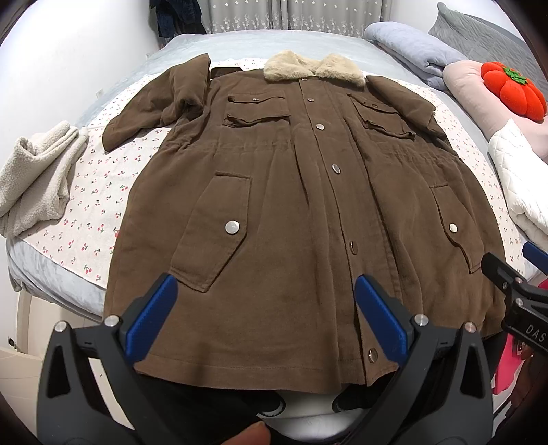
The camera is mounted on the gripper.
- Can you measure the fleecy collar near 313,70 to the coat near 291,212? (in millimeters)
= 449
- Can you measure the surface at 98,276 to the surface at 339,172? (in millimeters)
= 368
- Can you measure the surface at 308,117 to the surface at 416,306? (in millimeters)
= 339
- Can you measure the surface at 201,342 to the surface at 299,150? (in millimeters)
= 271
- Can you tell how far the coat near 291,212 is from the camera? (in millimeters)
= 238
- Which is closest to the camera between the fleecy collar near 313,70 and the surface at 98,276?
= surface at 98,276
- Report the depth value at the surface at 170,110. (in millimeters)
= 359
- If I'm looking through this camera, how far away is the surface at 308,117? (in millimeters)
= 344
